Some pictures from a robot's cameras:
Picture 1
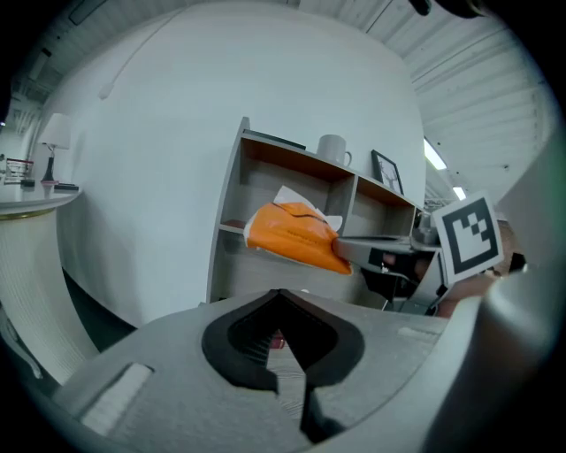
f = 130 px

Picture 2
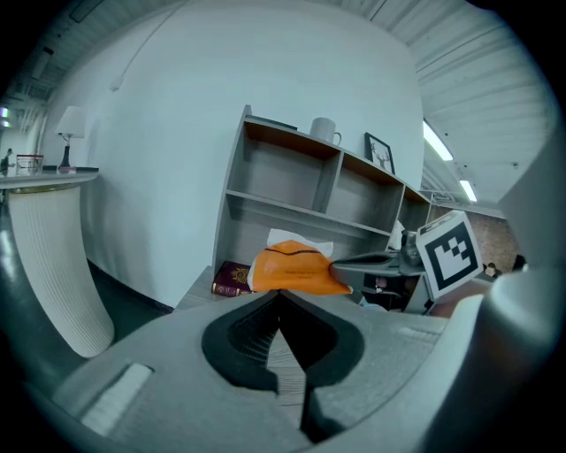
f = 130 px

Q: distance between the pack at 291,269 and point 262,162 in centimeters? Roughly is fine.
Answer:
42 cm
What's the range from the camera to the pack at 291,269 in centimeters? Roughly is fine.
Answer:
18 cm
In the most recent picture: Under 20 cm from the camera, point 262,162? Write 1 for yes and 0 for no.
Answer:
0
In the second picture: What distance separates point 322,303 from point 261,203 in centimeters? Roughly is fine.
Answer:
44 cm
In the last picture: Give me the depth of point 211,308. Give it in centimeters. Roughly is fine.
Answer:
7 cm
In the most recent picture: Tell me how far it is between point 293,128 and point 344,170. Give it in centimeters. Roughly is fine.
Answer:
28 cm
